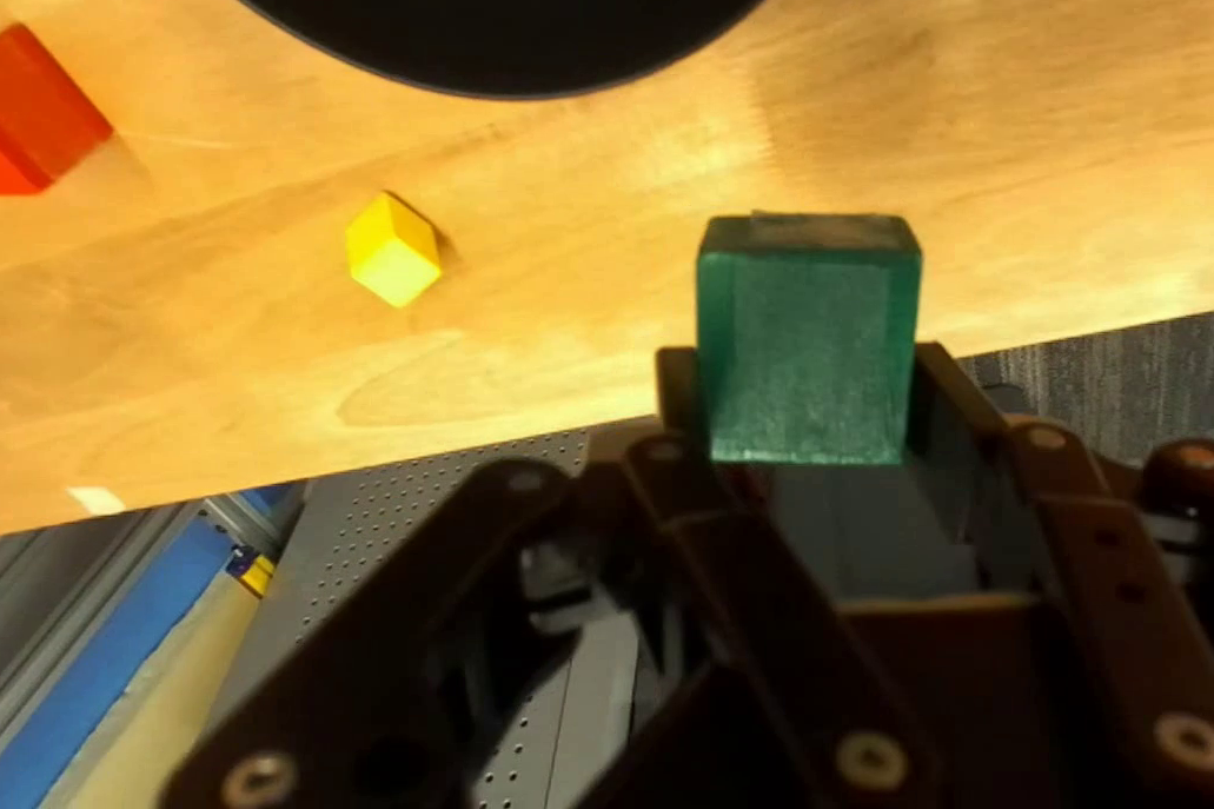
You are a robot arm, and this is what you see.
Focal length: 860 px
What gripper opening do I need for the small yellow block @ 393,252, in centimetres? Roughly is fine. Close to 4 centimetres.
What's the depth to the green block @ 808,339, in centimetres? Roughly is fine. Roughly 14 centimetres.
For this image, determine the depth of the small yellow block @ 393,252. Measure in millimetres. Depth: 300 millimetres.
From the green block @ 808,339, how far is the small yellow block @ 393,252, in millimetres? It's about 203 millimetres.
